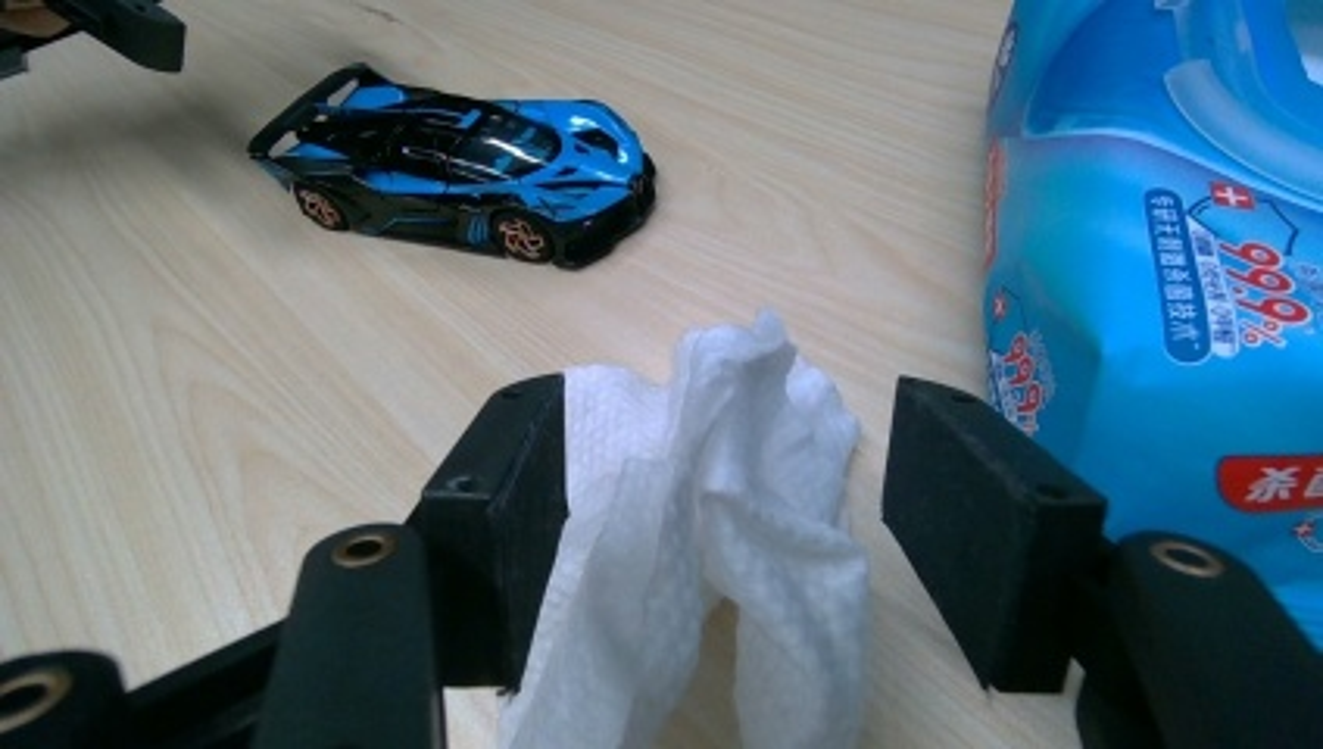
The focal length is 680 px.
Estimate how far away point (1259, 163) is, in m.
0.13
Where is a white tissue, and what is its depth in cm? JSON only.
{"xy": [709, 457], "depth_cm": 11.4}
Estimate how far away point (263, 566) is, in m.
0.17
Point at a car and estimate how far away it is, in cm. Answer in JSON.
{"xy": [516, 179], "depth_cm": 23.4}
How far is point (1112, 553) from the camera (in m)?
0.07
